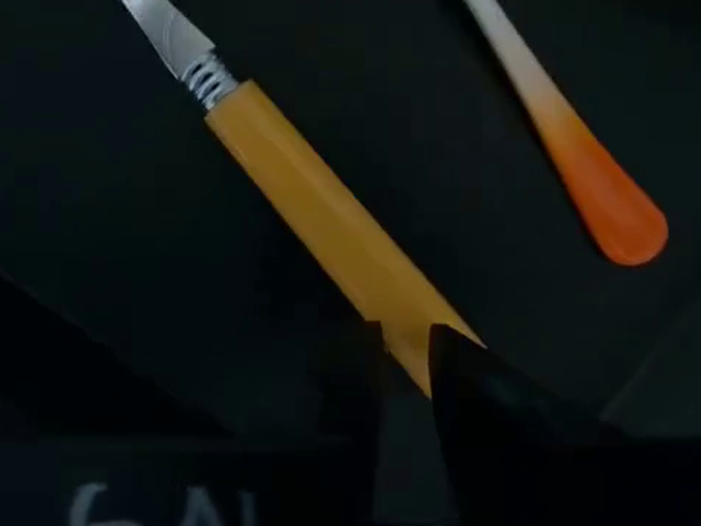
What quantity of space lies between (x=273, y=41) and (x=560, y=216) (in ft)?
0.261

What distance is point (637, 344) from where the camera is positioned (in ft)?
0.413

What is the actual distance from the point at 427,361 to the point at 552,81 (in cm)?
7.3

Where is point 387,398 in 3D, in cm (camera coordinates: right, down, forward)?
(1.0, 3.5, 12.1)

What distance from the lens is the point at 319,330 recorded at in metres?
0.116

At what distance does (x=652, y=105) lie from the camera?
0.376 ft

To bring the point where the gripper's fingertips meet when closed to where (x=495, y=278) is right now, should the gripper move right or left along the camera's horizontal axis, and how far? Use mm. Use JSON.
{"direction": "right", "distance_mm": 22}

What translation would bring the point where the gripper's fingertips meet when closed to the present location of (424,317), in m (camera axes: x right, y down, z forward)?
(0.002, -0.008, -0.007)

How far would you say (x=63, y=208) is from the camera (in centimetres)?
10.4

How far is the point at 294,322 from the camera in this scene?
11.5 cm

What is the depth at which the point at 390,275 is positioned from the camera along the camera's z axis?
0.101 metres

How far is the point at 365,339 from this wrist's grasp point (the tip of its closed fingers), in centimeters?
1.9

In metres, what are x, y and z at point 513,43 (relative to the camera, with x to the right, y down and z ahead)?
(0.036, -0.049, 0.104)

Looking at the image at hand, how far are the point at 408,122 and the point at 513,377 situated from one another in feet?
0.204

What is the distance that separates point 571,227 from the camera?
0.118 m

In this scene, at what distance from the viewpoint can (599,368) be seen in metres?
0.126

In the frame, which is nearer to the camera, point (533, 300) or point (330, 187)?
point (330, 187)

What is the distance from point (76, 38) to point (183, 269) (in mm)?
52

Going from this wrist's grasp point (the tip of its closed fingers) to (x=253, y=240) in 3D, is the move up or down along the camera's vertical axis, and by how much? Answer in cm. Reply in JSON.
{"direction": "up", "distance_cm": 2.5}

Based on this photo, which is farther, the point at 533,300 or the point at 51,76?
the point at 533,300

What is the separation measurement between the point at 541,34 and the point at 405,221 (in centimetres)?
5.4

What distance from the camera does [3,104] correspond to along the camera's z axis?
3.91 inches

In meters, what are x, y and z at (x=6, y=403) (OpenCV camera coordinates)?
(-0.070, 0.029, 0.097)

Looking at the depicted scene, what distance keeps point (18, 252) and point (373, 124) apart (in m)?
0.083
